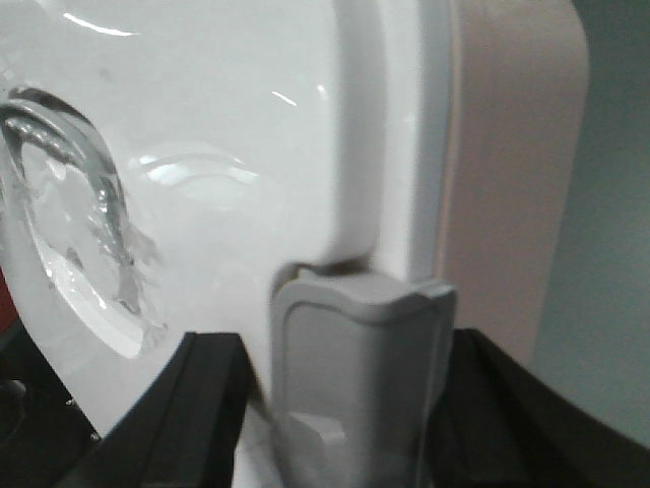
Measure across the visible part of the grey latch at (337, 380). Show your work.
True span ≈ 3.2 cm
Edges: (274, 380), (443, 380)
Span in pixels = 443 − 274 = 169 px
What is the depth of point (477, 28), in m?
0.08
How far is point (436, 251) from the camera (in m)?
0.09
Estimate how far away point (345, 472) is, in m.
0.09
